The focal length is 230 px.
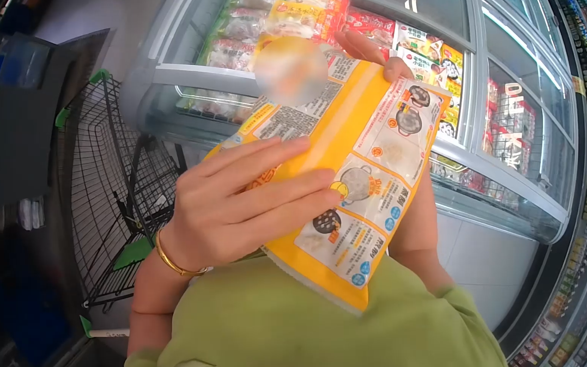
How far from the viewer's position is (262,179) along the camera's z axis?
0.544 feet

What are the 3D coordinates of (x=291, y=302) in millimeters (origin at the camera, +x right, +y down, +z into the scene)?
(-2, 84, 149)

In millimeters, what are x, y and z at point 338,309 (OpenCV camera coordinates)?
(31, 88, 143)

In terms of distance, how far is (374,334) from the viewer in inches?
5.11

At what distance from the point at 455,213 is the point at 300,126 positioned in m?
0.705

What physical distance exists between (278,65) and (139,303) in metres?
0.589

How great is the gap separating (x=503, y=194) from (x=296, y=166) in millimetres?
1227

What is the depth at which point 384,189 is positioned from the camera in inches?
6.46

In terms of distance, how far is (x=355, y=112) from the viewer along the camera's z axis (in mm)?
185

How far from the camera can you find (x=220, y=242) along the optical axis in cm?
12.9

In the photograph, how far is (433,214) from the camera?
0.971 ft

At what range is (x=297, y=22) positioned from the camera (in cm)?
65.8

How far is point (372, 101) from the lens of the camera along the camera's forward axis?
0.189m

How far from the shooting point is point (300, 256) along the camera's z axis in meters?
0.159

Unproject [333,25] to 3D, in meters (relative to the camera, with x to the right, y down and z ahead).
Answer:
(0.133, -0.557, 0.670)
